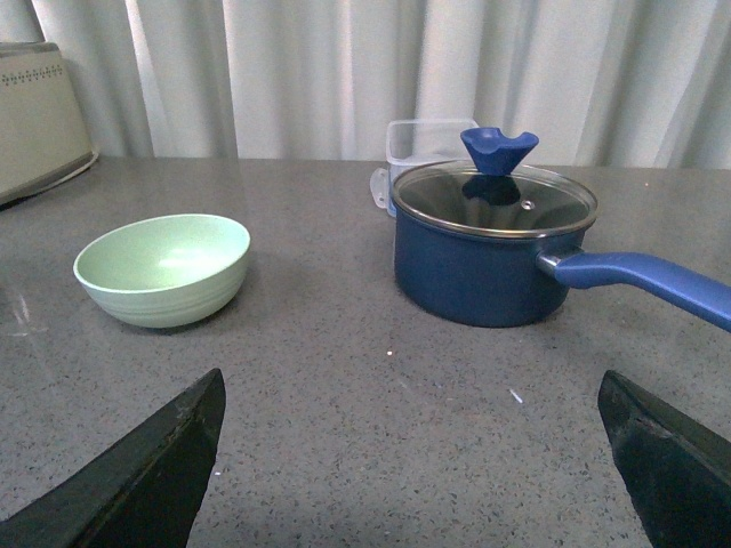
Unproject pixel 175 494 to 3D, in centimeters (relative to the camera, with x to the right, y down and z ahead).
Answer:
(-3.3, 3.8, 7.9)

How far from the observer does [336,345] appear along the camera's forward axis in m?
0.354

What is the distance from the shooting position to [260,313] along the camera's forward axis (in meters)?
0.390

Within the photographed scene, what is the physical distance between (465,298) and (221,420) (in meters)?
0.283

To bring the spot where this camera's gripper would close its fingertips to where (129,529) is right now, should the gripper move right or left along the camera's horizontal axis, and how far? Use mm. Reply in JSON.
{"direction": "left", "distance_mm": 43}

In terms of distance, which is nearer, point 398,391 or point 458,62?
point 398,391

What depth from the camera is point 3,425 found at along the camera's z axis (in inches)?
11.25

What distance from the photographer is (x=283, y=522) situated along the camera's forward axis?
232mm

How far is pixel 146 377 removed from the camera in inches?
12.70

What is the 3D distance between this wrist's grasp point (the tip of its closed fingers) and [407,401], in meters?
0.211

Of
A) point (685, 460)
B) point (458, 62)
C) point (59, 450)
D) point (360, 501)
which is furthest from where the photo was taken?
point (458, 62)

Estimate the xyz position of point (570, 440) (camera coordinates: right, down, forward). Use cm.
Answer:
(12.4, 9.8, 27.5)

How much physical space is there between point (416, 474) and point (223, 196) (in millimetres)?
494

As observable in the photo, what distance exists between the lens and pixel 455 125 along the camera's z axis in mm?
723

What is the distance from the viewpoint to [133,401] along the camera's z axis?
30.2cm

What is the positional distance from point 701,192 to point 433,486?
2.100 ft

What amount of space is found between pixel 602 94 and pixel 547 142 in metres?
0.104

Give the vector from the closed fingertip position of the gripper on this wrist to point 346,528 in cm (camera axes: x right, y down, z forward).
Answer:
(-1.8, 10.4, 12.9)

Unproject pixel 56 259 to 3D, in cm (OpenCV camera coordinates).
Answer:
(-32.7, -2.1, 47.5)

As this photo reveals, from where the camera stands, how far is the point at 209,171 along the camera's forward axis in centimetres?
72.8

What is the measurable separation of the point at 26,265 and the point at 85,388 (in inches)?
9.19

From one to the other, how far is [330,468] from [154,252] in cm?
27.4

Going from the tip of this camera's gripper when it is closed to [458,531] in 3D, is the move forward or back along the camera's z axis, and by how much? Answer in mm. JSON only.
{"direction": "forward", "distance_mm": 127}

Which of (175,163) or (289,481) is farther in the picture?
(175,163)

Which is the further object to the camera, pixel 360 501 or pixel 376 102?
pixel 376 102

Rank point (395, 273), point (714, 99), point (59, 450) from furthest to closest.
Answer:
point (714, 99), point (395, 273), point (59, 450)

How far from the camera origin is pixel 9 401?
0.303 meters
